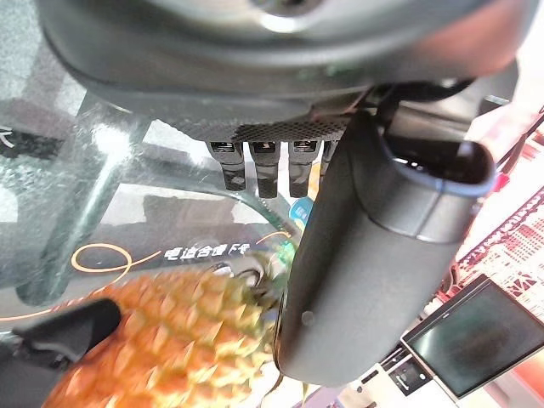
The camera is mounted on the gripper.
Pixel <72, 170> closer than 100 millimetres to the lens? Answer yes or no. No
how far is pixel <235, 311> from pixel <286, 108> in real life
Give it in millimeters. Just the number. 125
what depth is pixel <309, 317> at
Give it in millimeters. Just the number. 74
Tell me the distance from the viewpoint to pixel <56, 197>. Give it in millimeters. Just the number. 268
